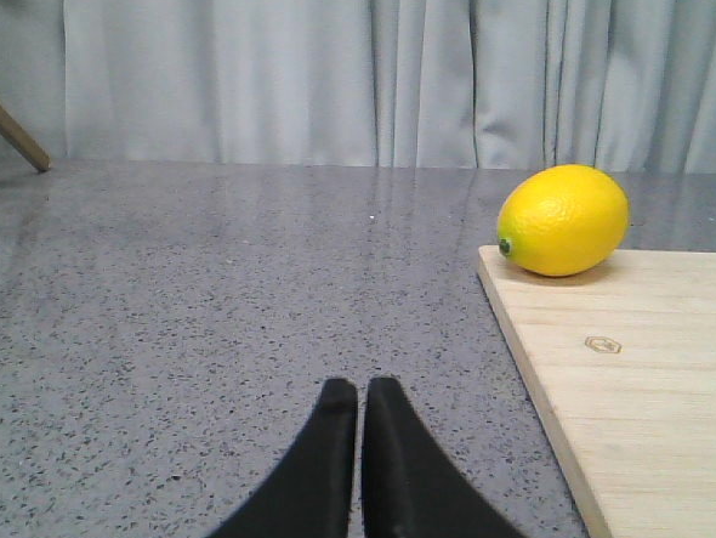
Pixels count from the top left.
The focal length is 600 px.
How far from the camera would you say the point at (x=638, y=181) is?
0.689 m
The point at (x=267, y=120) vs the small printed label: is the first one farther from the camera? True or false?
No small printed label in this image
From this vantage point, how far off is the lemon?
0.345 m
